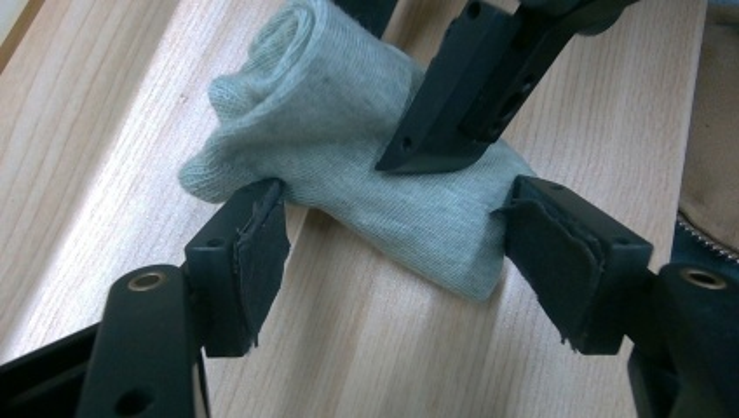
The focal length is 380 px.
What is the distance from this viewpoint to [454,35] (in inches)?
3.16

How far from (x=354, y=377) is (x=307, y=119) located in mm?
71

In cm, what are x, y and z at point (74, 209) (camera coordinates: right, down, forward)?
(-8.9, 0.0, 11.3)

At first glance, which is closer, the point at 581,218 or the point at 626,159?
the point at 581,218

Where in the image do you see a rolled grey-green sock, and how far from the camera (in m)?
(366, 166), 0.099 m

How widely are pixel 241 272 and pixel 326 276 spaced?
0.045 metres

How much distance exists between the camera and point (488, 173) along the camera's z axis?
96 millimetres

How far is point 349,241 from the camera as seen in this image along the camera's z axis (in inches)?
4.46

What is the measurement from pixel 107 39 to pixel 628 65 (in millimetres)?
176

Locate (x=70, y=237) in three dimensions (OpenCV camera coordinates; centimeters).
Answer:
(-8.9, 0.8, 11.1)

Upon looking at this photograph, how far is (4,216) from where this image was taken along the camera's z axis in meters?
0.112

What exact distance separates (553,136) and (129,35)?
144mm

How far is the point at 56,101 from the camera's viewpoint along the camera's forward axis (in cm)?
12.0

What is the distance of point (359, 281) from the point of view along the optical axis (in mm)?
111

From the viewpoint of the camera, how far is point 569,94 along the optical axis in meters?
0.125

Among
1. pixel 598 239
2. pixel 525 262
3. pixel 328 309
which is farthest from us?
pixel 328 309

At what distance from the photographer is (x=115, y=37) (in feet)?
0.411
